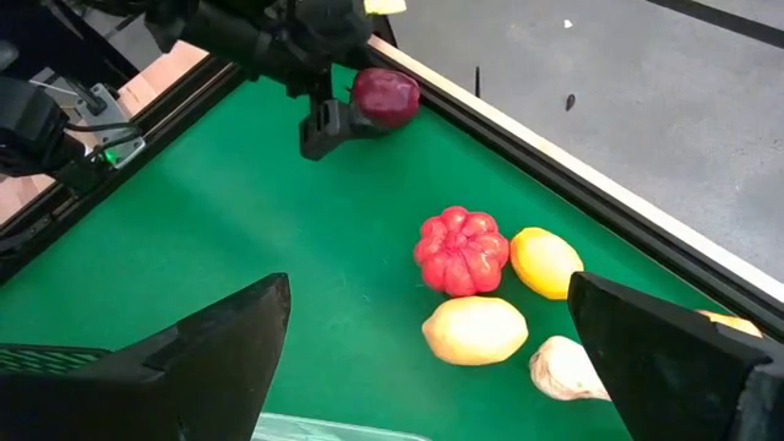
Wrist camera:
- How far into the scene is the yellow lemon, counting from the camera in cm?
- 32.1 centimeters
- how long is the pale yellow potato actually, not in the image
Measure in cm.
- 8.5 centimeters
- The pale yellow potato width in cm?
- 5.2 centimeters
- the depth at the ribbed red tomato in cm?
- 32.9 centimeters
